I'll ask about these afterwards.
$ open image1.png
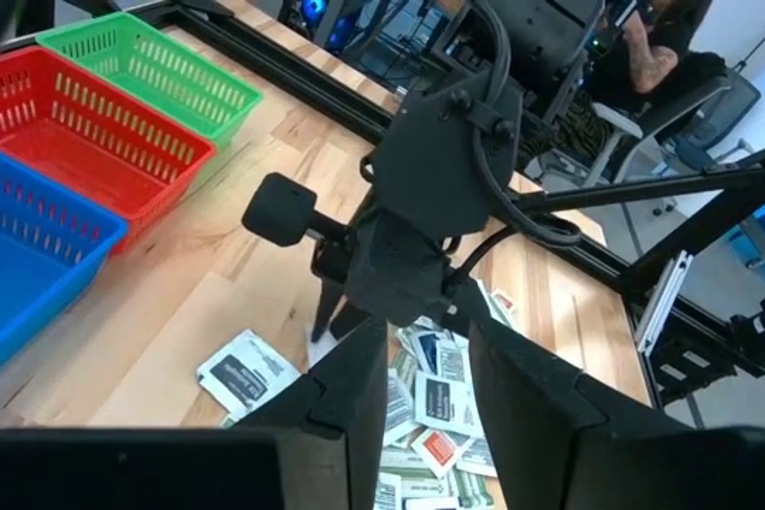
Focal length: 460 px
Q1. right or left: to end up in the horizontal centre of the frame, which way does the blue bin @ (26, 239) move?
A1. right

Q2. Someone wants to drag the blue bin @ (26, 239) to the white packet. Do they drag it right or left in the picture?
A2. right

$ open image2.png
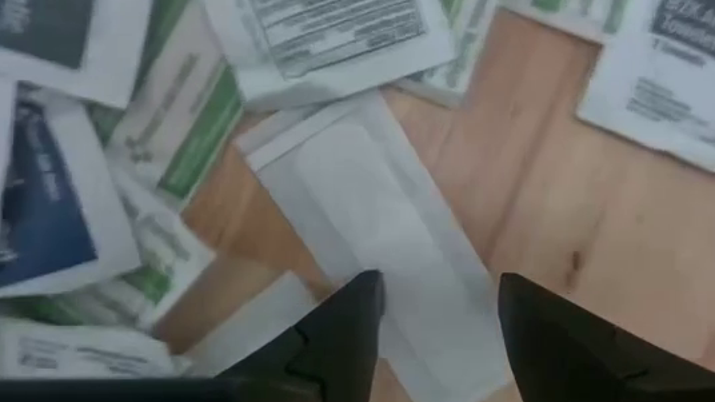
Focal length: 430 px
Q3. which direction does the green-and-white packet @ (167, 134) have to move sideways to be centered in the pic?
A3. right

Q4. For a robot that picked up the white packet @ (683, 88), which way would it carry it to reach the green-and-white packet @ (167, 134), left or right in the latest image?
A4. left

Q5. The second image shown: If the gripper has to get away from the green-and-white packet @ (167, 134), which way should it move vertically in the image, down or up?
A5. down

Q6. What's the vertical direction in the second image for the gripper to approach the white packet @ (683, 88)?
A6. up

